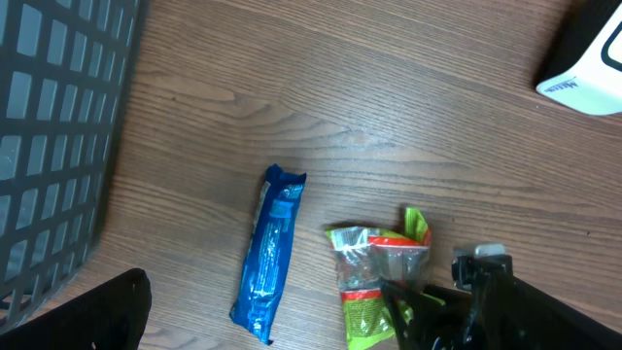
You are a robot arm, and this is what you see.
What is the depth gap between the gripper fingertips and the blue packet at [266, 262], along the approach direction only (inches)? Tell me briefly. Roughly 7 inches.
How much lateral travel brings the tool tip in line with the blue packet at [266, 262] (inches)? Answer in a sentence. My estimate is 2 inches left.
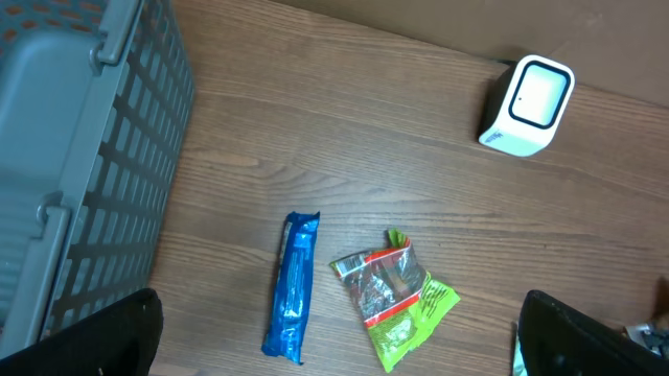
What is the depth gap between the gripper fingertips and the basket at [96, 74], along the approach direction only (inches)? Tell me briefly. Roughly 6 inches.
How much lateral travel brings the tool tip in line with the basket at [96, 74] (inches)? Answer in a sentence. My estimate is 6 inches left.
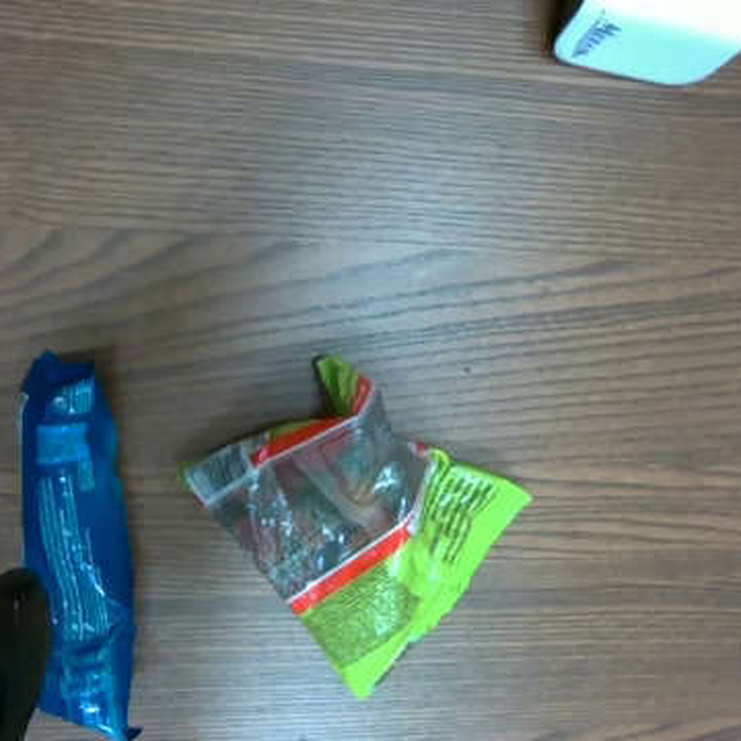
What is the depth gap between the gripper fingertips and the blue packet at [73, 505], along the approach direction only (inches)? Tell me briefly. Roughly 7 inches.
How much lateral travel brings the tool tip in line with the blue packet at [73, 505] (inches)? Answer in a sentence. My estimate is 6 inches left.
